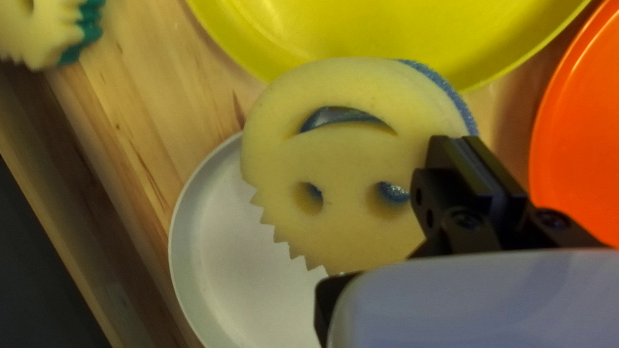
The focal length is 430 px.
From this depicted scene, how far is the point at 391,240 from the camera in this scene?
177 millimetres

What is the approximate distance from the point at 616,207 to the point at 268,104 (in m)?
0.233

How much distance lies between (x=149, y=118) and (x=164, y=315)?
183 mm

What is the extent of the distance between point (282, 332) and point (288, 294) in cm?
3.8

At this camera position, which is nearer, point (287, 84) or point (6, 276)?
point (287, 84)

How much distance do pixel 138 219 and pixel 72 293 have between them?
0.716 feet

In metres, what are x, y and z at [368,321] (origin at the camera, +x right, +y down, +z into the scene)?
(0.010, 0.024, 0.071)

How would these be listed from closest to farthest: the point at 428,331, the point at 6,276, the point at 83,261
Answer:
the point at 428,331
the point at 83,261
the point at 6,276

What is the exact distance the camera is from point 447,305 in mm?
72

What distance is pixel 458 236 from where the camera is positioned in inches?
4.25

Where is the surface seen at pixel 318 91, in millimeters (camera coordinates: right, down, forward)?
(3, -31, 158)

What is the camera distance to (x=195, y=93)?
0.298m

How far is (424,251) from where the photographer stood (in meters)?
0.110

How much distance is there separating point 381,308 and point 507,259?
1.05 inches

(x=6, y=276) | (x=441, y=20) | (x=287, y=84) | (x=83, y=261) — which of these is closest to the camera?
(x=287, y=84)

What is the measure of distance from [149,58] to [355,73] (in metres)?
0.197

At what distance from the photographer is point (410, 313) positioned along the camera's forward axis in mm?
71

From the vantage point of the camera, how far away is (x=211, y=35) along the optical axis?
0.837 ft

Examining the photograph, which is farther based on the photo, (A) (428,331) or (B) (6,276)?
(B) (6,276)

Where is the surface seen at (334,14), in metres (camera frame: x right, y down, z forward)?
(0.015, -0.097, 0.260)

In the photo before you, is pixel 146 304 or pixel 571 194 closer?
pixel 571 194

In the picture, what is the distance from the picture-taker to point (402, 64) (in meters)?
0.163

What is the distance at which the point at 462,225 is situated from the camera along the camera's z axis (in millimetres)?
113
